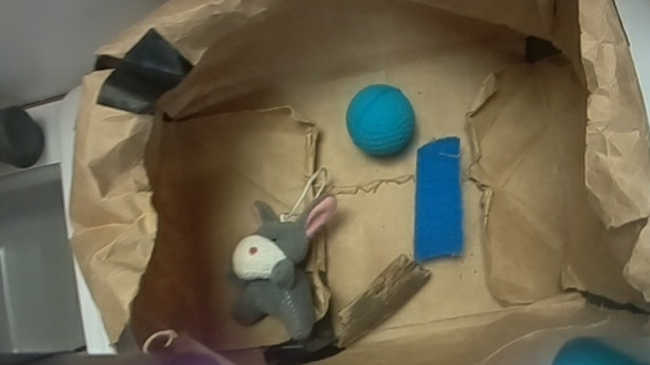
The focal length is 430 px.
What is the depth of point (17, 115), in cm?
28.2
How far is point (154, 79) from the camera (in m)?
0.176
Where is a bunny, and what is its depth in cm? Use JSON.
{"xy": [269, 256], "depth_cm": 22.3}
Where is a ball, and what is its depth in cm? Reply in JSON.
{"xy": [380, 112], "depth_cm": 24.2}
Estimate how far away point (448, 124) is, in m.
0.272
